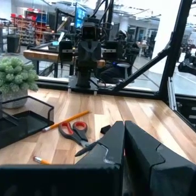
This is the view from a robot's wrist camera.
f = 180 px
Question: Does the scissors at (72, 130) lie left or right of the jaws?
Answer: Left

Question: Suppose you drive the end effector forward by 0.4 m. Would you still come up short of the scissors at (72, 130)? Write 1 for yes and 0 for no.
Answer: 0

